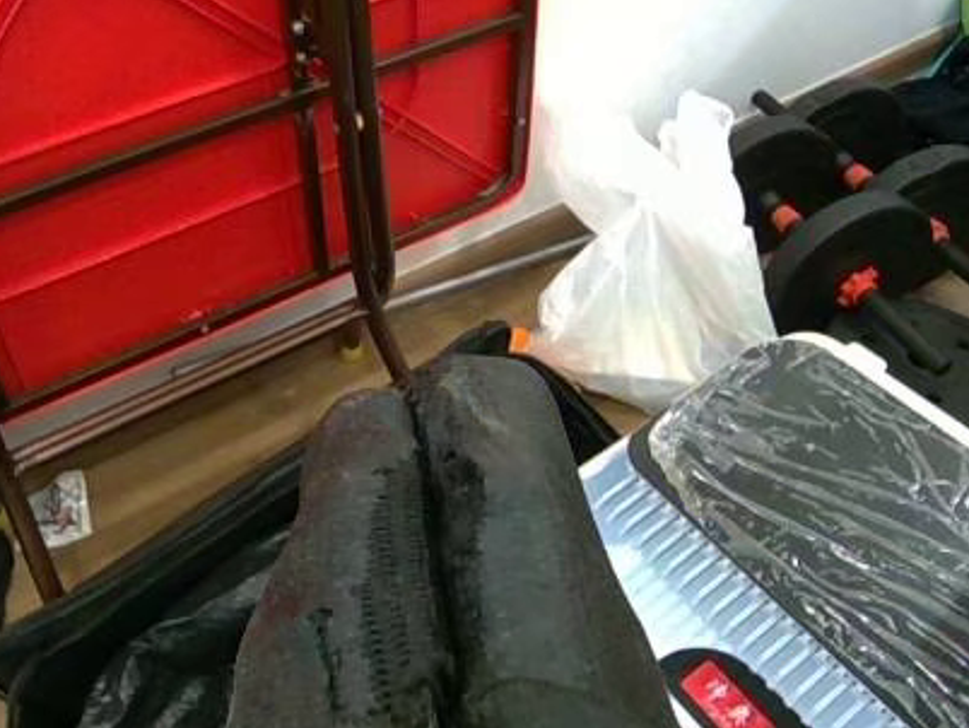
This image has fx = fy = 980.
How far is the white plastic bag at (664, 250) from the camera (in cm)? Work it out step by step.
Physical span ≈ 19.6 cm
Edge pixels: (562, 271), (751, 233)
Span in pixels = √((751 − 562)² + (271 − 233)²) = 193 px
Distance = focal length × physical span ÷ span in pixels = 980 × 19.6 ÷ 193 = 99.5 cm
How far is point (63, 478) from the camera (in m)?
1.07
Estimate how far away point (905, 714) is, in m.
0.32
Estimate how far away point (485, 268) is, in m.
1.24
